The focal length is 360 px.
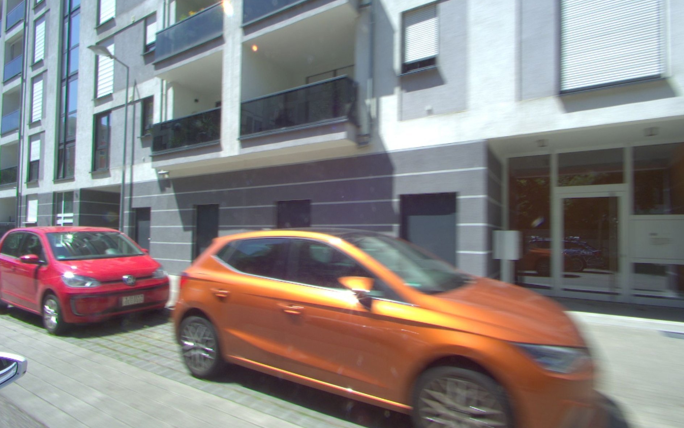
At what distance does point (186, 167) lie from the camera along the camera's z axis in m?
11.1

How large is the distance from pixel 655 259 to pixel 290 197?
26.0 feet

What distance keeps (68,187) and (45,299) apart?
13.1 m

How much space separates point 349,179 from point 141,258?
438 cm

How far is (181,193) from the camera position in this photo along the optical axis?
37.1ft

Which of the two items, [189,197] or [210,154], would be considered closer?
[210,154]

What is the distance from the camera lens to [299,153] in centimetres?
892

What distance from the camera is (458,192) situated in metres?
6.83

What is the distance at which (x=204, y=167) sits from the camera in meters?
10.8

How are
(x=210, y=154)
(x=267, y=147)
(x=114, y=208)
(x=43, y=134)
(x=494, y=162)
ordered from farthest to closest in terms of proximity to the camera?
(x=43, y=134), (x=114, y=208), (x=210, y=154), (x=267, y=147), (x=494, y=162)

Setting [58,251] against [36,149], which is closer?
[58,251]

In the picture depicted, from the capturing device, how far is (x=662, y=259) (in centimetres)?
712

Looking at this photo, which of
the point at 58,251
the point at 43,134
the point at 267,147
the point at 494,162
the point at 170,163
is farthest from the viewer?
the point at 43,134

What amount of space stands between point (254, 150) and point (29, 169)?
1625 cm

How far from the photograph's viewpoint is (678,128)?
6.46 meters

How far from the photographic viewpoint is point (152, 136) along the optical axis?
40.8 feet

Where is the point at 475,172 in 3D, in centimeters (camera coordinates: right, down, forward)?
(250, -75, 668)

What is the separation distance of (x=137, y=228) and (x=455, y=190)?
11249 mm

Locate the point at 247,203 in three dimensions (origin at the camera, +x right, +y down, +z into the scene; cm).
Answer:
(-258, -26, 975)

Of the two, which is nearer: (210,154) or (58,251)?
(58,251)

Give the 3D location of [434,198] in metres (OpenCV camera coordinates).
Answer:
(1.86, -0.30, 7.13)

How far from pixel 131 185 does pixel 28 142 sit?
10004 millimetres

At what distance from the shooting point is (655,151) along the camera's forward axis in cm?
833
